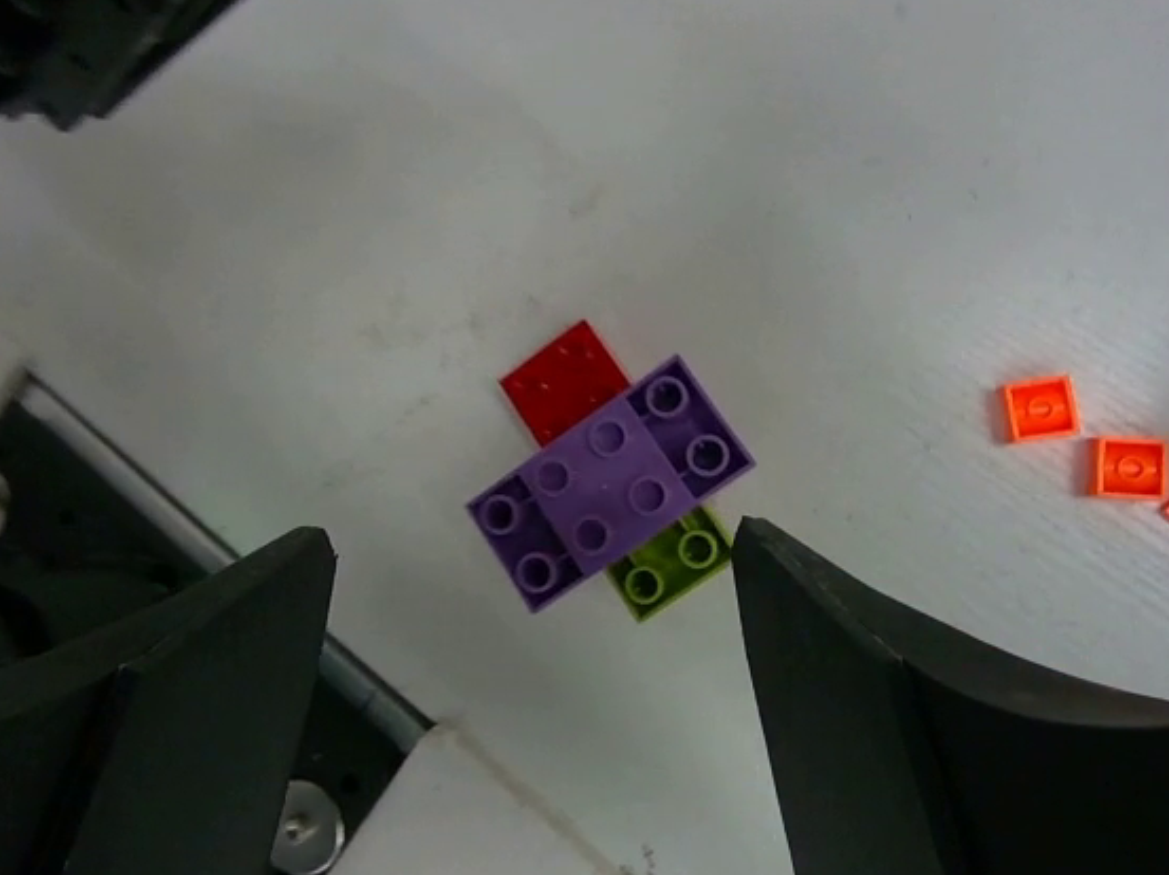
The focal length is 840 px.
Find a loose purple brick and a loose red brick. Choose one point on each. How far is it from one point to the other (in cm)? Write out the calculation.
Loose purple brick: at (609, 478), depth ~ 19.3 cm
Loose red brick: at (565, 377), depth ~ 23.7 cm
Difference across the image ~ 2.8 cm
Depth difference = 23.7 - 19.3 = 4.4 cm
Straight-line distance = sqrt(difference across the image**2 + depth difference**2) = sqrt(2.8**2 + 4.4**2) = 5.2 cm
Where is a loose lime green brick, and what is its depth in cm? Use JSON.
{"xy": [666, 561], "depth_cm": 20.7}
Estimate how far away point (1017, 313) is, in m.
0.226
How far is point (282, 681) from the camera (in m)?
0.124
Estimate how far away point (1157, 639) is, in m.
0.212
